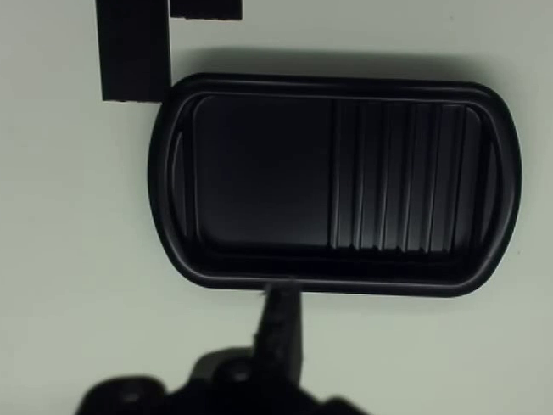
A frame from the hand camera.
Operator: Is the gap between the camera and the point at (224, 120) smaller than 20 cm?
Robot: no
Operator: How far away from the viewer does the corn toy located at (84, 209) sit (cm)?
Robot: not in this picture
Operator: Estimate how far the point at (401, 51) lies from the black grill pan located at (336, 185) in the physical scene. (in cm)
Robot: 10.6
